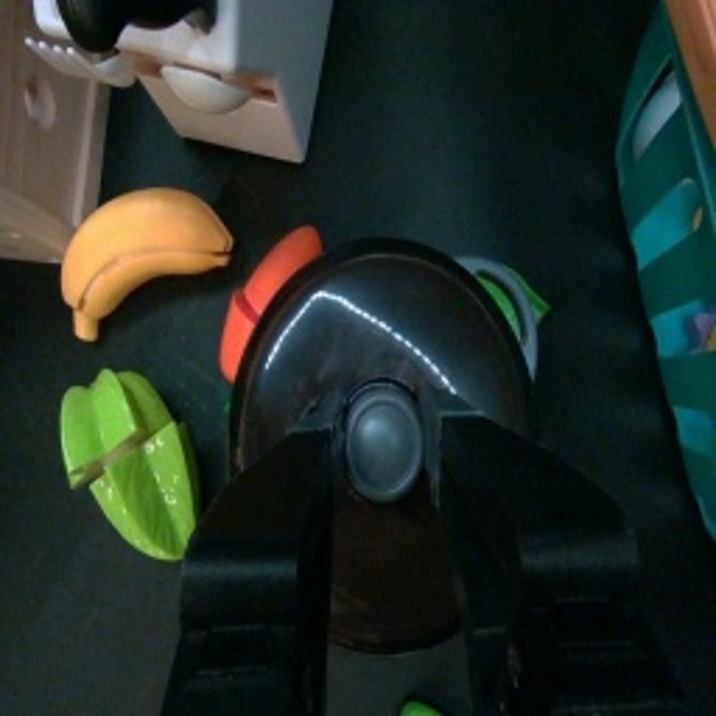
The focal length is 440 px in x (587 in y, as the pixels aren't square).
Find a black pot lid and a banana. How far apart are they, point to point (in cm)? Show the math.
Black pot lid: pixel (376, 311), depth ≈ 15.3 cm
Banana: pixel (132, 239), depth ≈ 22.6 cm
Offset across the image ≈ 12.7 cm
Depth offset = 22.6 - 15.3 = 7.3 cm
Total distance = √(offset across the image² + depth offset²) = √(12.7² + 7.3²) = 14.6 cm
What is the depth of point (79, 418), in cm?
20.8
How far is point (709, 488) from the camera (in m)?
0.20
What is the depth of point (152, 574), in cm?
25.0
